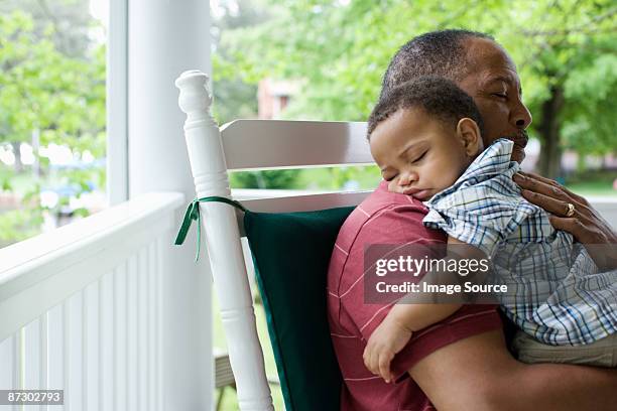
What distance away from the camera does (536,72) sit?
816 cm

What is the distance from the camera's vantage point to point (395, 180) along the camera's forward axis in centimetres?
106

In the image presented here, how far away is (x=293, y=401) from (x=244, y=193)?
1251 millimetres

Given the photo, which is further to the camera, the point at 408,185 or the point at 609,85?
the point at 609,85

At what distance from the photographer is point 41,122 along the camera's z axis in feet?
12.0

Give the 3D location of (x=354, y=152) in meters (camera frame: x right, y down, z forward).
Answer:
(0.10, -0.11, 1.49)

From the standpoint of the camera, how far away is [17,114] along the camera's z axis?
11.6 feet

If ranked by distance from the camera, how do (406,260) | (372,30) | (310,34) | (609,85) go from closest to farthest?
(406,260), (372,30), (310,34), (609,85)

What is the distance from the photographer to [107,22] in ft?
7.32

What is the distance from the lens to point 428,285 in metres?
0.90

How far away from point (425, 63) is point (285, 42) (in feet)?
20.4

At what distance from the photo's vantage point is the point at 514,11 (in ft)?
20.7

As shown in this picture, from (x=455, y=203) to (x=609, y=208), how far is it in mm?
1622

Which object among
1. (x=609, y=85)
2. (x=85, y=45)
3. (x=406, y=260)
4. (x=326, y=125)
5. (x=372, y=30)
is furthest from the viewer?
(x=609, y=85)

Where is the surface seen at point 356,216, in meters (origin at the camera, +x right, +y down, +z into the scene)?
(0.07, 0.02, 1.05)

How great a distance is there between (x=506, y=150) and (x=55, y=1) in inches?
124

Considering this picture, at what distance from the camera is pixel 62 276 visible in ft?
3.16

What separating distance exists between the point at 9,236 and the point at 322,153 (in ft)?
8.90

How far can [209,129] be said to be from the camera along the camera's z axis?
111 cm

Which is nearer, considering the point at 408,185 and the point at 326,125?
the point at 408,185

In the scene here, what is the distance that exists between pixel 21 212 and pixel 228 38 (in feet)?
16.1

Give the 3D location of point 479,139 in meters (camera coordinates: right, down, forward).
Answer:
(0.26, -0.10, 1.06)

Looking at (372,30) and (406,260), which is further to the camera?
(372,30)
